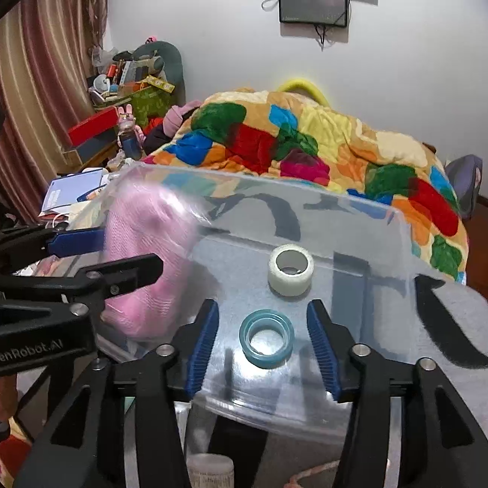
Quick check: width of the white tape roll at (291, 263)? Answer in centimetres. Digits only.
3.5
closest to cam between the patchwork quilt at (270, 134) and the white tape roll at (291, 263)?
white tape roll
